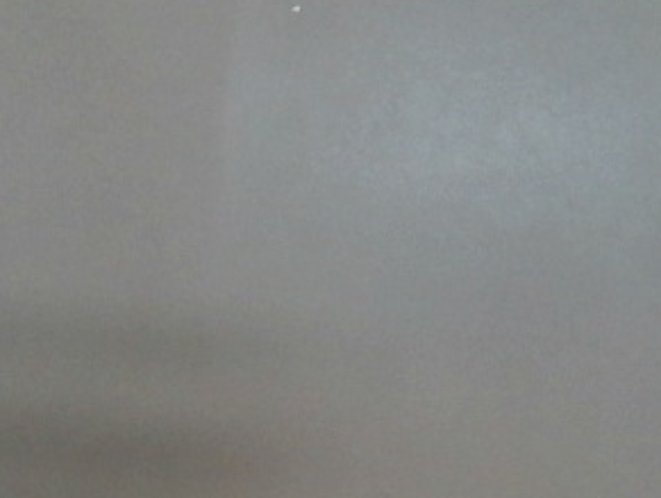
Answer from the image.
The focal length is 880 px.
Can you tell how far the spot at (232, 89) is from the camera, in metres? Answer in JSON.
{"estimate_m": 0.629}
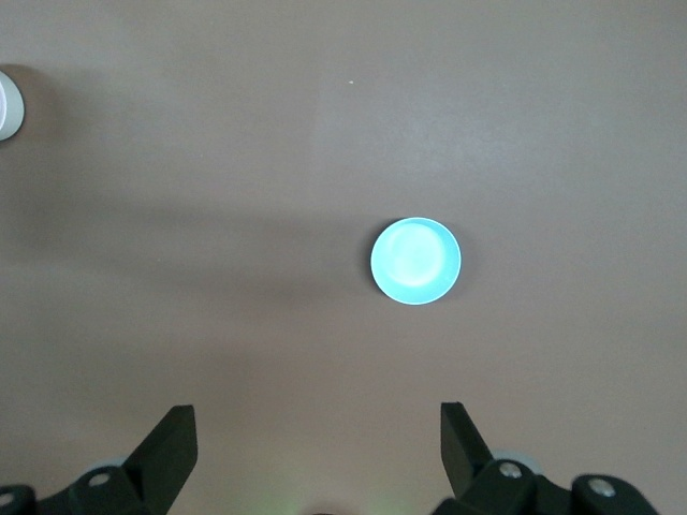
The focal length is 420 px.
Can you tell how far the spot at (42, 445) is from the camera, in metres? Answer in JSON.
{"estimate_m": 0.694}
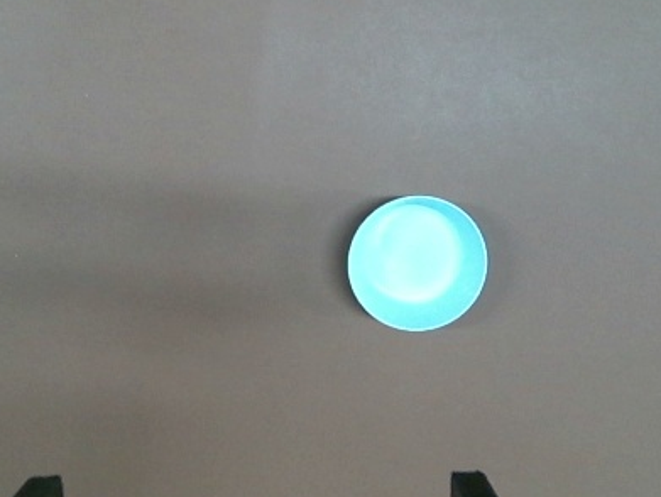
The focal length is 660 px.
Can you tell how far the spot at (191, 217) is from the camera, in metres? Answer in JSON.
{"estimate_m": 0.603}
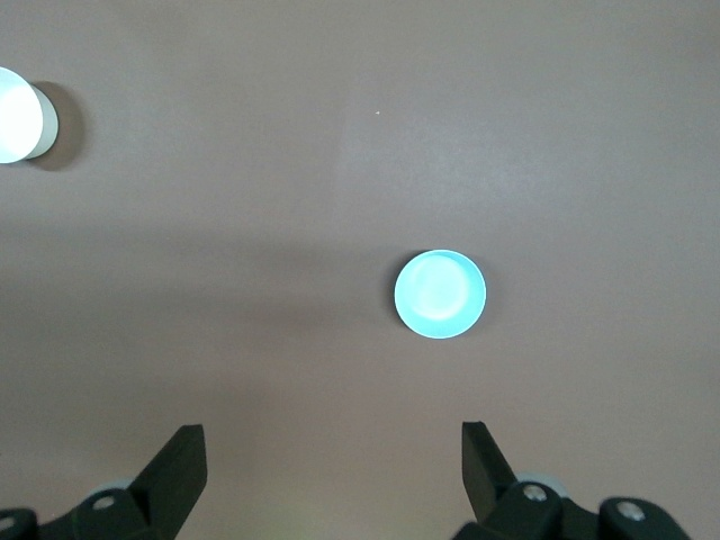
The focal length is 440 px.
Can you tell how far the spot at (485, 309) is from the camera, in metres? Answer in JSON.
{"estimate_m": 0.614}
